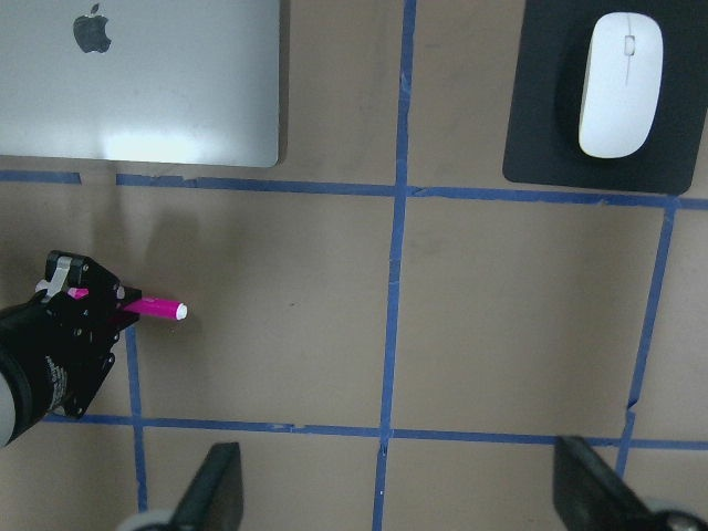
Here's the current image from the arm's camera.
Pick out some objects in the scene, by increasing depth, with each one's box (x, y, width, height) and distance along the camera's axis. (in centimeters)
- white computer mouse: [579, 12, 85, 146], 39.9 cm
- silver laptop: [0, 0, 280, 167], 42.1 cm
- black mouse pad: [503, 0, 205, 195], 43.7 cm

